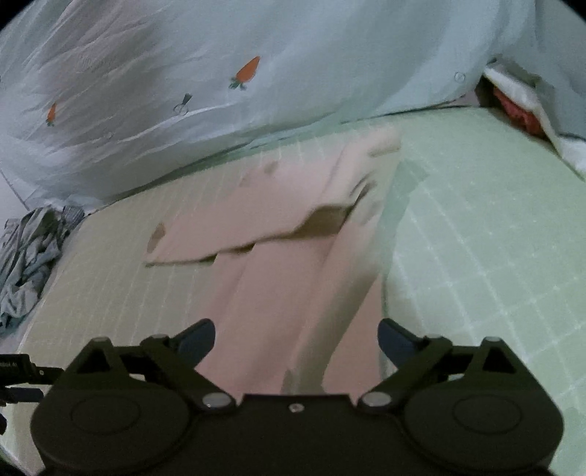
Prompt: So how far away from us is the point at [210, 86] in this picture? Report lengths in cm. Don't use digits.
Response: Thirty-nine centimetres.

Prompt: Find which of the point at [380, 111] and the point at [274, 294] lies farther from the camera.
Response: The point at [380, 111].

Prompt: how far between the point at [162, 112] and the point at [380, 111]
Report lengths in cm. Don't use digits.
Response: Forty-four centimetres.

Prompt: Depth check: is the point at [358, 320] in front of the point at [135, 133] from the camera's point of view? (Y/N)
Response: Y.

Prompt: Pick the farther one: the point at [305, 387] or the point at [162, 112].
Response: The point at [162, 112].

Prompt: Not the pixel distance, the real one: how far is the point at [358, 320] from the point at [210, 86]? Report lengths in cm. Don't use digits.
Response: Forty-four centimetres.

